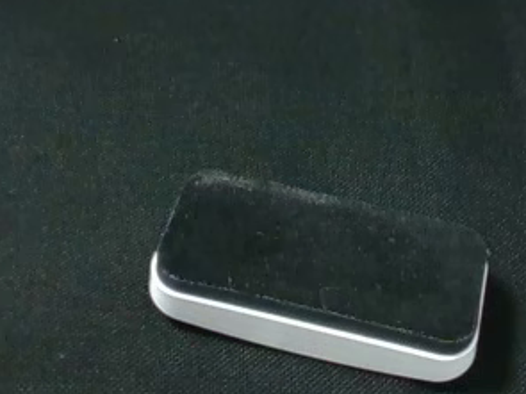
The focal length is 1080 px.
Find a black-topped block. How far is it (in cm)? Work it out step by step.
Location: (318, 279)
Endpoints: (161, 239), (482, 314)
Span in pixels = sqrt((482 - 161)**2 + (314 - 239)**2) = 330 px
Physical span ~ 12.3 cm
Depth = focal length * physical span / span in pixels = 1080 * 12.3 / 330 = 40.3 cm
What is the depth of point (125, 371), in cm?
40.4
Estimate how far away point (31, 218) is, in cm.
44.6
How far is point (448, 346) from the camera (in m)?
0.395
